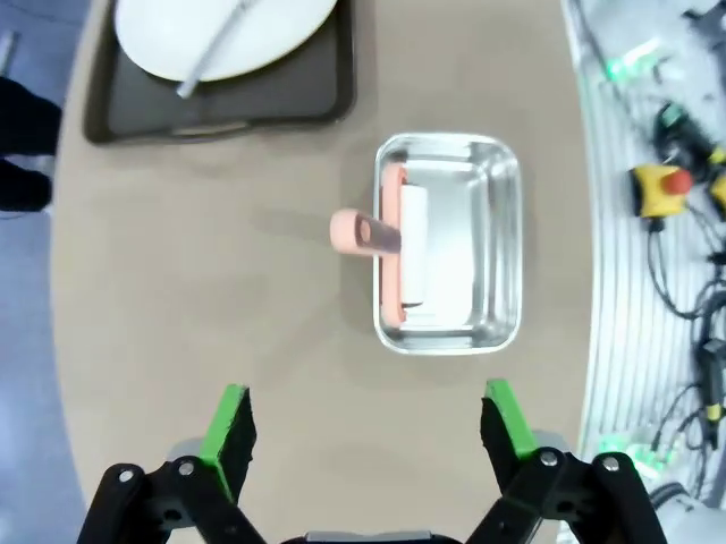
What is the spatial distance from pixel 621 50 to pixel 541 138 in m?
0.37

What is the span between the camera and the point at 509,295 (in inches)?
13.90

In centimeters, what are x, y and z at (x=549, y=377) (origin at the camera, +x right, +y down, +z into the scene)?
(20.1, 10.7, 40.3)

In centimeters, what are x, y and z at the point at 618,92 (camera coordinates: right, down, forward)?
(43.7, -31.7, 55.6)

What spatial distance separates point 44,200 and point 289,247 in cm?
125.6

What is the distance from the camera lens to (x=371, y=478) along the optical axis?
0.40 meters

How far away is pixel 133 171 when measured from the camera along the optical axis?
1.218 ft

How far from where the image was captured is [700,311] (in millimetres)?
573

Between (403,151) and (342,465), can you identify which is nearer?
(403,151)

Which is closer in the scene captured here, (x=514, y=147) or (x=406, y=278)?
(x=406, y=278)

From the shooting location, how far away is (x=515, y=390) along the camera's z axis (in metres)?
0.40

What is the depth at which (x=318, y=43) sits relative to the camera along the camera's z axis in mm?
378

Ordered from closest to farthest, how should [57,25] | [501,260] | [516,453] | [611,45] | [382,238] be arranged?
[516,453] → [382,238] → [501,260] → [611,45] → [57,25]

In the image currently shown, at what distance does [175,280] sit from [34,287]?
51.54 inches

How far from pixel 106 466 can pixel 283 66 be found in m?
0.48

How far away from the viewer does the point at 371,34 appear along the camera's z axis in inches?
15.15

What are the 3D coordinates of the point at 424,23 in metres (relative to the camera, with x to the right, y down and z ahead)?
(0.069, -0.279, 0.388)

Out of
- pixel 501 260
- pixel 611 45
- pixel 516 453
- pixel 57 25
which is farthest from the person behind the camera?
pixel 57 25

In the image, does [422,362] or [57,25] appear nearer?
[422,362]

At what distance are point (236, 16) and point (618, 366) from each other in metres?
0.72

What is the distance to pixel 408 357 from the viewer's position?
1.291 ft

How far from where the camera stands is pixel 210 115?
37.2 cm

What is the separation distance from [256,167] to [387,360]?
22.6 centimetres
